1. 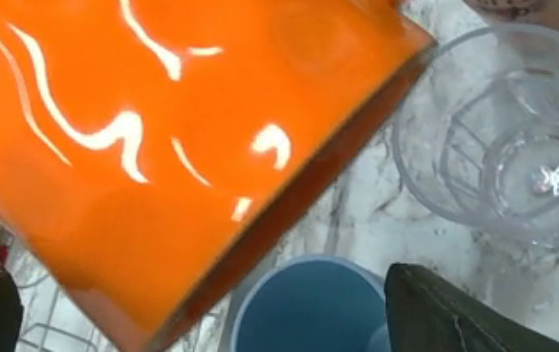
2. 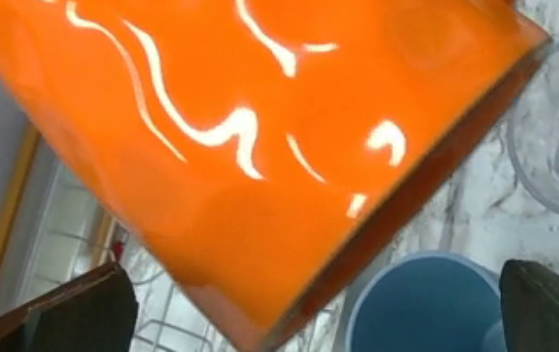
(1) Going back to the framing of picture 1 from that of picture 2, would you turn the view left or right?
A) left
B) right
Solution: B
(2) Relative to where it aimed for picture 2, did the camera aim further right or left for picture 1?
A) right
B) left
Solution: A
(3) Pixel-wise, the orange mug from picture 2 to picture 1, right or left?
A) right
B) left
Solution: B
